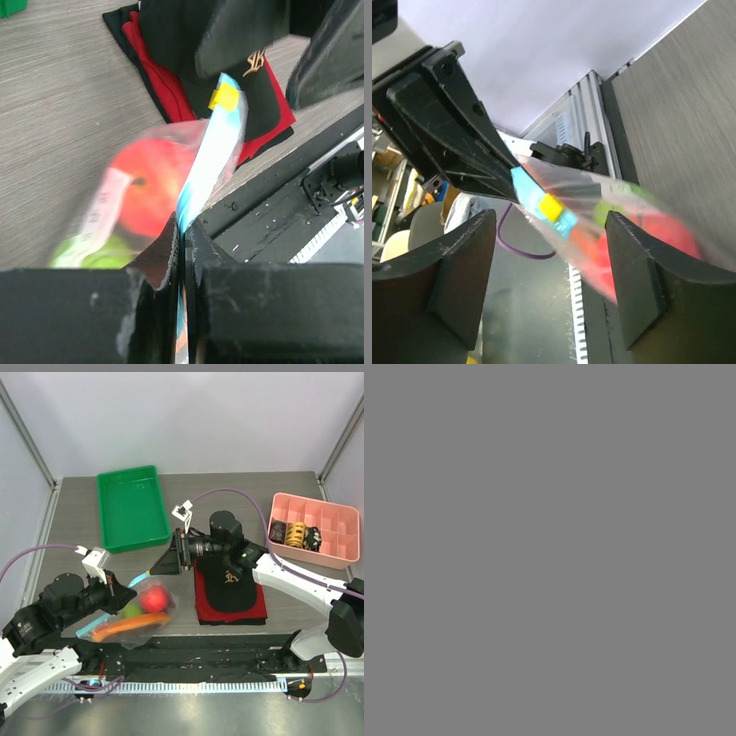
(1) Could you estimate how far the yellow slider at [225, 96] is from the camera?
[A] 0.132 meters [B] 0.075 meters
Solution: [A] 0.132 meters
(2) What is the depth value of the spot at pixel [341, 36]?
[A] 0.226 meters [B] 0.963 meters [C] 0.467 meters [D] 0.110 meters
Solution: [D] 0.110 meters
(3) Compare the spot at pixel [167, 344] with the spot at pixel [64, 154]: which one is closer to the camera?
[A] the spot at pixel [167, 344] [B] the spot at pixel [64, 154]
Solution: [A] the spot at pixel [167, 344]
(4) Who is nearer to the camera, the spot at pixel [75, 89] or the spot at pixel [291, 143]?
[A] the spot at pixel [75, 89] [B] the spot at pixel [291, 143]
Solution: [A] the spot at pixel [75, 89]
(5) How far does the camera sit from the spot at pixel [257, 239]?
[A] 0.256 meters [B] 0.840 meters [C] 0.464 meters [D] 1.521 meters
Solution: [C] 0.464 meters
